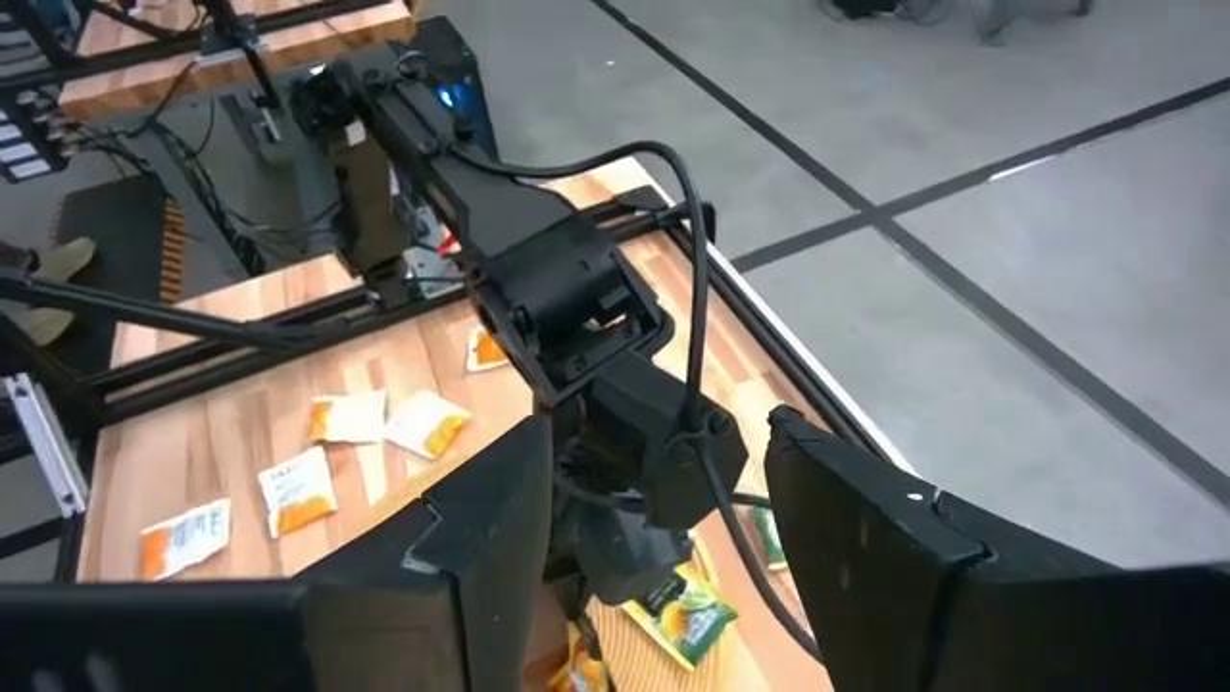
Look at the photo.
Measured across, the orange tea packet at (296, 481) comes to 64 millimetres.
